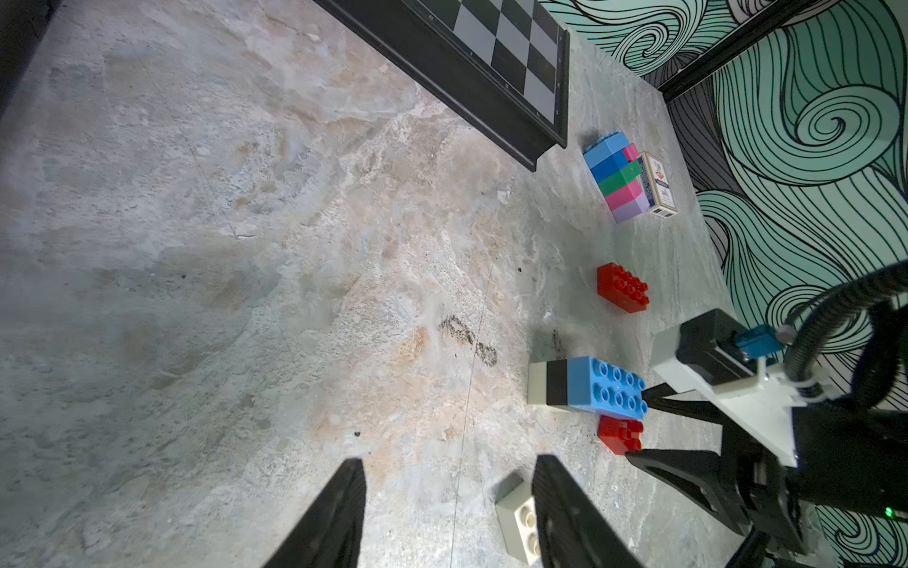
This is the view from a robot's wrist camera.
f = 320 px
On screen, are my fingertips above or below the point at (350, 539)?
Above
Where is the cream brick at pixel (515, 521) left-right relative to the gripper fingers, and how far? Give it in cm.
Right 4.3cm
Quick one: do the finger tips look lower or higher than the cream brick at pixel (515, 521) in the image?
Higher
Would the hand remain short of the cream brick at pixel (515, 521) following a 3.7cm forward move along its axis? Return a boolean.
True
